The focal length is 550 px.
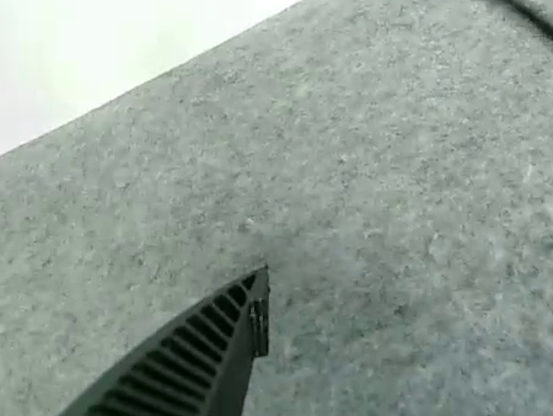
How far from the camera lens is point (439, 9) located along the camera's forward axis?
362 millimetres

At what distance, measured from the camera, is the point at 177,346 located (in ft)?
0.341

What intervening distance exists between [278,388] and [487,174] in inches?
5.54

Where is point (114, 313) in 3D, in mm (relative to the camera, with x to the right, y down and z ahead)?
(-86, 56, 301)

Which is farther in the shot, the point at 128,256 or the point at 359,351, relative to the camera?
the point at 128,256

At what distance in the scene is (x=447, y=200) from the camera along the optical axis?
0.871 ft

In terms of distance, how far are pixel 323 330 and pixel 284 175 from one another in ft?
0.341

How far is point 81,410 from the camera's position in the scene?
0.086 meters

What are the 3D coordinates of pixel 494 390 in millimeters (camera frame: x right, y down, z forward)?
(81, 68, 205)

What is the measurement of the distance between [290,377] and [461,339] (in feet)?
0.239

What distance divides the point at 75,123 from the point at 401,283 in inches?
11.98

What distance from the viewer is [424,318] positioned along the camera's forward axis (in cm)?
23.3

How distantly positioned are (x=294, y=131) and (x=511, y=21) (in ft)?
0.479

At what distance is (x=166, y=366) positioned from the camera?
99 millimetres

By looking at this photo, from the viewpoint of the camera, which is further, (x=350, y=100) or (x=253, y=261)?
(x=350, y=100)

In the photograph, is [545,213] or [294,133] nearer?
[545,213]

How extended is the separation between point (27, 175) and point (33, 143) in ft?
0.121

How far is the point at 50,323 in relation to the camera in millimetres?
314

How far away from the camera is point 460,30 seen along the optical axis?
0.341 meters

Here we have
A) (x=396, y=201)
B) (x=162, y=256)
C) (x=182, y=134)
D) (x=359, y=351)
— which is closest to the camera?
(x=359, y=351)

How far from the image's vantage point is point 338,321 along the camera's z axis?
247mm

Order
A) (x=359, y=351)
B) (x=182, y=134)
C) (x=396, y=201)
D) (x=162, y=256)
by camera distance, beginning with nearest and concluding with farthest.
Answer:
(x=359, y=351)
(x=396, y=201)
(x=162, y=256)
(x=182, y=134)

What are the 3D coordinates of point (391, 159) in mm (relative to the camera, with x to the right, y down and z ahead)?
(62, -26, 296)
